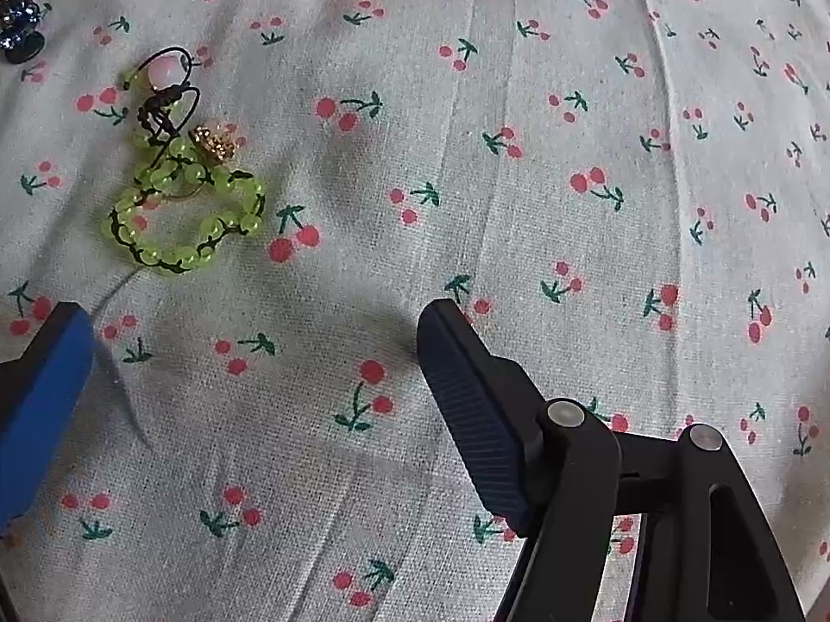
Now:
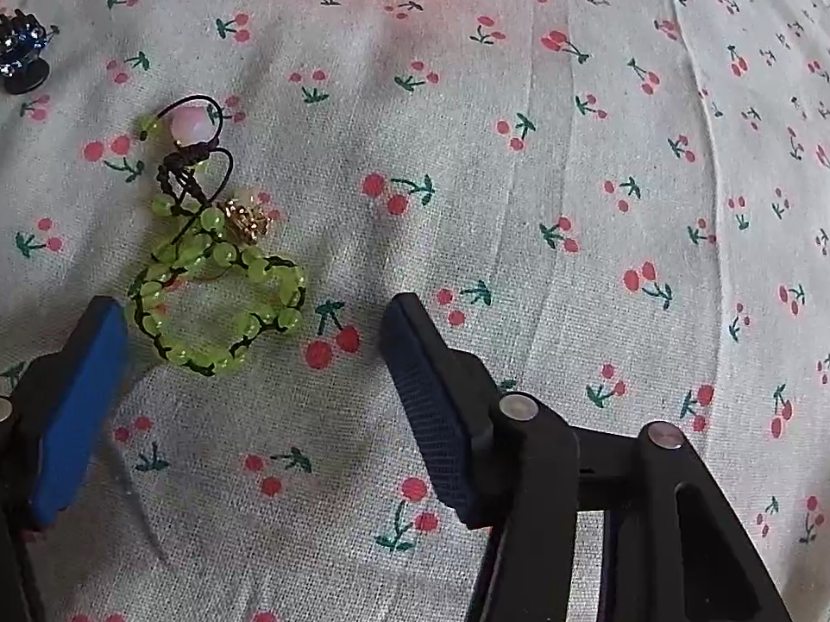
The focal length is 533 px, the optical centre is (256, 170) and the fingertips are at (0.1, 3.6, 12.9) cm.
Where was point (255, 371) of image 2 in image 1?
[225, 268]
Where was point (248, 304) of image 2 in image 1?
[214, 212]
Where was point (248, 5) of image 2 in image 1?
out of view
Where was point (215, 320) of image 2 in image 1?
[189, 230]
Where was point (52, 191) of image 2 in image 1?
[50, 138]
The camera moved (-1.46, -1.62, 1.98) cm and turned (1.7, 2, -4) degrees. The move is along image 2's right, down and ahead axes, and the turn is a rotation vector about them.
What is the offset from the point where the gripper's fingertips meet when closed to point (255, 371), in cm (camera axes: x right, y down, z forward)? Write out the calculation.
Same point in image 1: (225, 268)
Lens distortion: too large to triangulate
Depth by eye ≈ 11.3 cm
Right of the camera ≈ 0.0 cm
Down from the camera ≈ 4.5 cm
Offset = (right, down, depth) - fingertips = (0.0, 4.5, 11.3) - (0.1, 3.6, 12.9) = (-0.1, 0.9, -1.6) cm
Would the fingertips close on that exact spot? yes
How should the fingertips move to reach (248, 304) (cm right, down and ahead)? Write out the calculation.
Same point in image 1: (214, 212)
Lens distortion: small
Without the rotation = (214, 212) rotated by (-1.7, -2, 4) degrees = (192, 224)
Disparity in y = 224 - 304 = -80 px
Pixels from centre = 224 - 170 = 54 px
Depth = (focal length * move down - pixels from centre * move ahead) / disparity = (533 * (-1.62) - 54 * 1.98) / (-80) = (-863.46 - 106.92) / (-80) = -970.38 / (-80) = 12.1 cm
Right of the camera = (x - centre x) * depth / focal length = (248 - 256) * 12.1 / 533 = -0.2 cm
Down from the camera = (y - centre y) * depth / focal length = (304 - 170) * 12.1 / 533 = 3.0 cm
Offset = (right, down, depth) - fingertips = (-0.2, 3.0, 12.1) - (0.1, 3.6, 12.9) = (-0.3, -0.6, -0.8) cm
Would the fingertips close on that exact spot? yes
